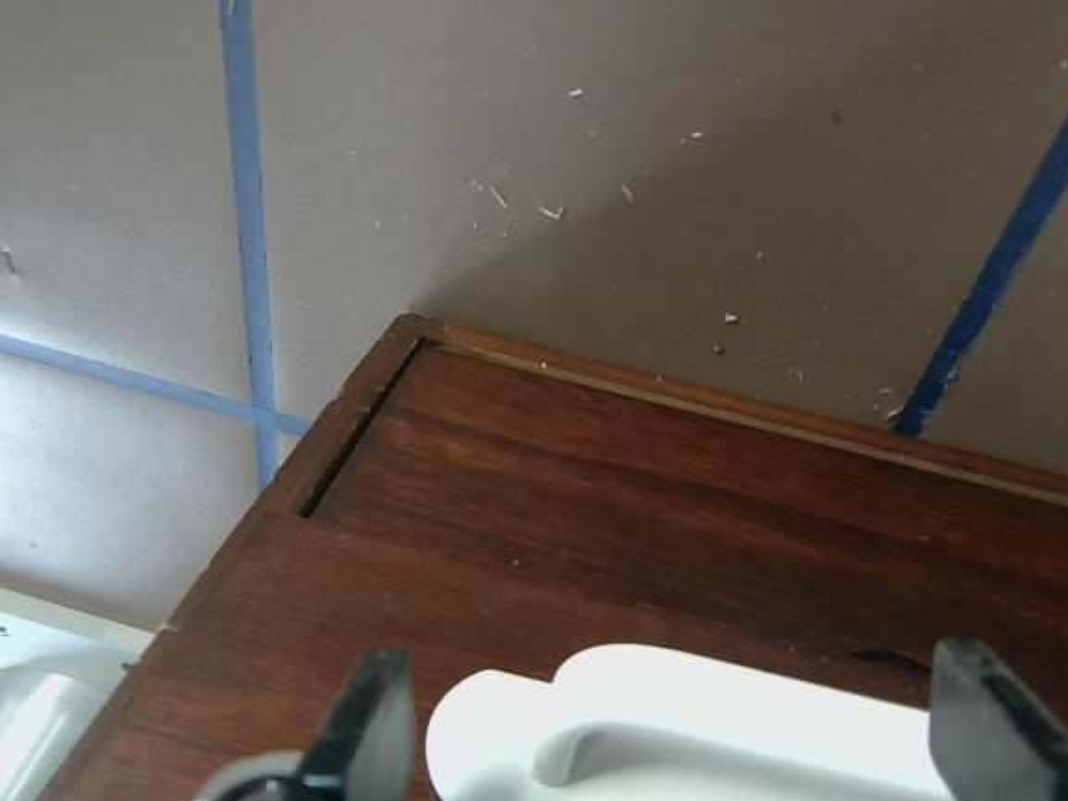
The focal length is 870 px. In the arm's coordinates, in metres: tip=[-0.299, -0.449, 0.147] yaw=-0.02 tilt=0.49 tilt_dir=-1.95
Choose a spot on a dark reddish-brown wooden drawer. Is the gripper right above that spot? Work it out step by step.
Dark reddish-brown wooden drawer: pixel (743, 539)
Where the gripper would land: (669, 651)
Error right in the image ≈ 0.010 m
Error up in the image ≈ -0.048 m (measured in the arm's xy plane; from this camera angle, the point appears above the landing spot)
Image right, in the arm's axes = (cos(yaw), sin(yaw)) = (cos(-0.02), sin(-0.02)) = (1.000, -0.020)
Image up, in the arm's axes = (-sin(yaw), cos(yaw)) = (0.020, 1.000)
Move = error right × image right + error up × image up = 0.010 × (1.000, -0.020) + (-0.048) × (0.020, 1.000) = (0.009, -0.048) m
New position = tip + move = (-0.299, -0.449) + (0.009, -0.048) = (-0.290, -0.497) m
Distance to move = √(0.009² + (-0.048)²) = 0.049 m
Lined up (within 0.02 m)? 0.049 ≥ 0.02, so no
